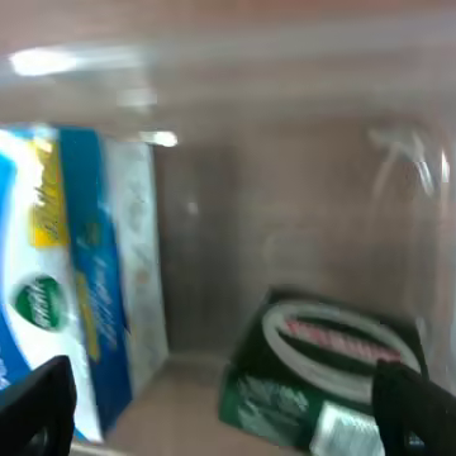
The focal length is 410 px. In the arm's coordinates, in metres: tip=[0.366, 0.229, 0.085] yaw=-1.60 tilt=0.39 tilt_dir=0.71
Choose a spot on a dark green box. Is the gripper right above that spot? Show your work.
Dark green box: at (333, 373)
Going straight down, the gripper lands at: (293, 274)
Gap right in the picture ~ 0.021 m
Gap up in the picture ~ -0.015 m
Picture right, in the arm's axes = (cos(yaw), sin(yaw)) = (cos(-1.60), sin(-1.60)) = (-0.029, -1.000)
Picture up, in the arm's axes = (-sin(yaw), cos(yaw)) = (1.000, -0.029)
Move = gap right * picture right + gap up * picture up = 0.021 * (-0.029, -1.000) + (-0.015) * (1.000, -0.029) = (-0.016, -0.021) m
Target = tip + move = (0.366, 0.229) + (-0.016, -0.021) = (0.350, 0.208) m
Length of the move = sqrt((-0.016)**2 + (-0.021)**2) = 0.026 m
Lined up (within 0.02 m)? 0.026 >= 0.02, so no
